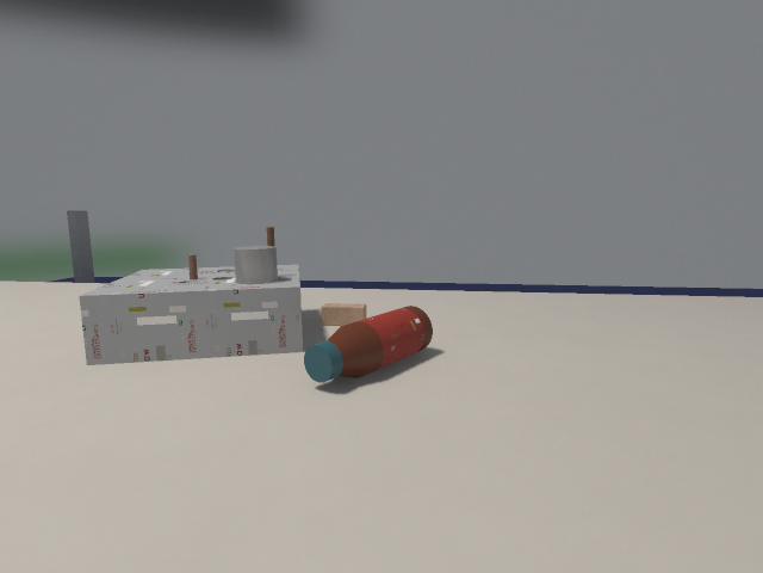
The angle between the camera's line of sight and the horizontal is 9°.
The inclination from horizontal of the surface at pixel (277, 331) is 90°.
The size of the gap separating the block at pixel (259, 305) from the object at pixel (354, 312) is 2.5 cm.
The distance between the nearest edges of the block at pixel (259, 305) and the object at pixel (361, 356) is 6.7 cm.
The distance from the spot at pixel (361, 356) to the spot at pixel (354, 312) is 20.4 cm.
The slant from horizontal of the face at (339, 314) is 90°.
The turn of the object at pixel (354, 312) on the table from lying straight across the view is 9°.
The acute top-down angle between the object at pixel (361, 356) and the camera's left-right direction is 54°.
